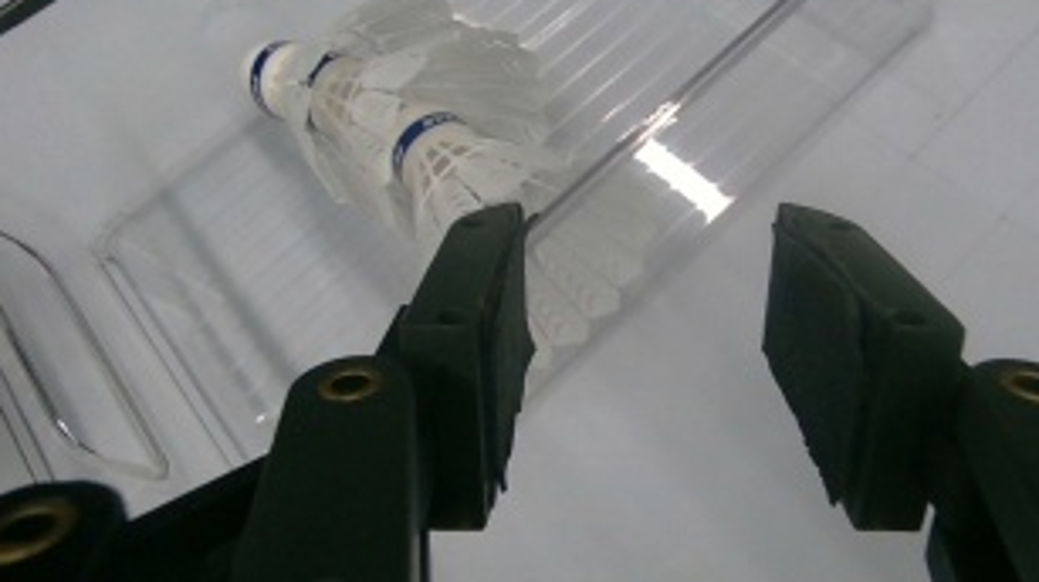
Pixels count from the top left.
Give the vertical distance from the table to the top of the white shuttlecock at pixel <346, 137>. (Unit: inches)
Approx. 2.1 in.
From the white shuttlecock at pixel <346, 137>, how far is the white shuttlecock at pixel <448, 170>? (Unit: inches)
Approx. 1.5 in.
